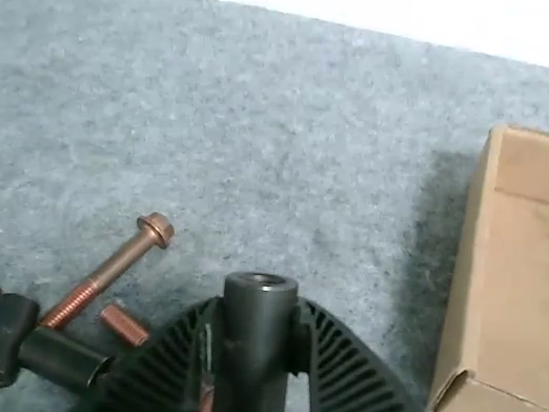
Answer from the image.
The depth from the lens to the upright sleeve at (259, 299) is 11.6 cm.
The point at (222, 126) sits 30.4 cm from the camera.
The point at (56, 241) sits 23.2 cm from the camera.
